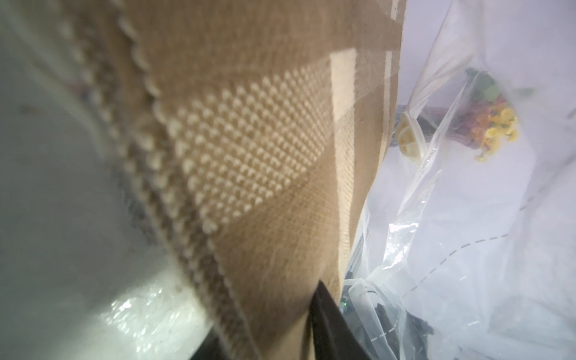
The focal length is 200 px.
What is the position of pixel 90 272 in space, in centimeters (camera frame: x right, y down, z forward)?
(-7.5, 3.4, 7.8)

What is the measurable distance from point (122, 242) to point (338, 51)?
0.11 meters

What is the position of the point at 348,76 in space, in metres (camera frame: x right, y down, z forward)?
(0.026, -0.039, 0.083)

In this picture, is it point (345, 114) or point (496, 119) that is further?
point (496, 119)

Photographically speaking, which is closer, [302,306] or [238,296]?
[238,296]

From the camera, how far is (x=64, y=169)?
0.227ft

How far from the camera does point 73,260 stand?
0.07 meters

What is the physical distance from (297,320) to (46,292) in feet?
0.29

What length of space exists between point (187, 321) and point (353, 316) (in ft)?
1.35

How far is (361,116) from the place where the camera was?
0.381ft

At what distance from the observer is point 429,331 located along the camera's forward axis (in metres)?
0.35

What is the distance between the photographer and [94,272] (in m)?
0.08

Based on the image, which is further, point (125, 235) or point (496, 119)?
point (496, 119)

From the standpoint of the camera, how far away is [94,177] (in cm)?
7.6

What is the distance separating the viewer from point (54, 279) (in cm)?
7.0

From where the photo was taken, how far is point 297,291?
74mm

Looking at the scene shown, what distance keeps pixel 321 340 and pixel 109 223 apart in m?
0.09
